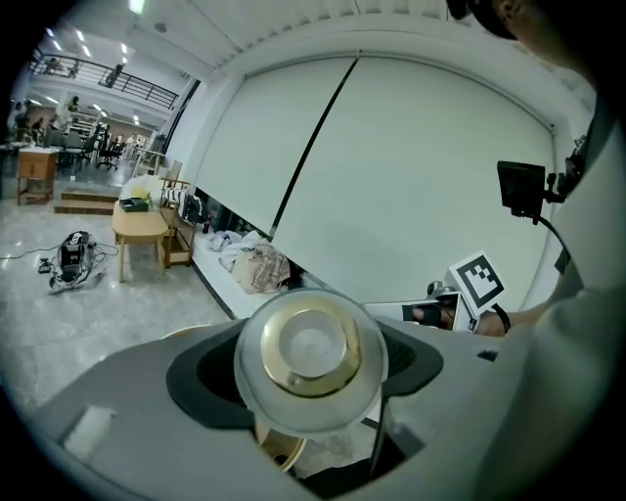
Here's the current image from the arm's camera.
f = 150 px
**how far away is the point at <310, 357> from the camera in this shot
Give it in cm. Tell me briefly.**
It's roughly 7.3cm from the lens.

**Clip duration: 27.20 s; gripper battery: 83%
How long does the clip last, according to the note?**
27.20 s

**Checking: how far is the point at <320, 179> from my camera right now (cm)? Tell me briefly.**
92.5cm from the camera.

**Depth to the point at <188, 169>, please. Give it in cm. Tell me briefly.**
The depth is 154.5cm.

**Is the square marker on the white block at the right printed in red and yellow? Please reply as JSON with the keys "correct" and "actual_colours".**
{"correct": false, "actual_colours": "black and white"}

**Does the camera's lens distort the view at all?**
Yes, it's a wide fisheye view with curved lines and dark, rounded corners.

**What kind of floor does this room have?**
Shiny, pale grey tiles

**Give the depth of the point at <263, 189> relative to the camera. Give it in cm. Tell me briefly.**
Estimated at 112.3cm.

